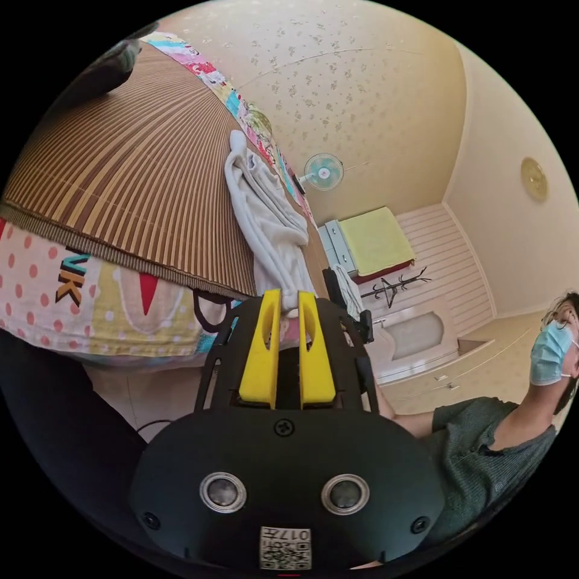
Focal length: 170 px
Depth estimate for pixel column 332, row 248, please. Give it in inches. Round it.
114 in.

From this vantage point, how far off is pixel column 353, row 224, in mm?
2932 mm.

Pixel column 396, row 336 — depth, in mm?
2826 mm.

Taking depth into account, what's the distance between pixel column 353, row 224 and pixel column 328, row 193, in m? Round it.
0.86 m.

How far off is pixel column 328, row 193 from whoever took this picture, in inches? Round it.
93 in.

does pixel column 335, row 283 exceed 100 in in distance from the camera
No.

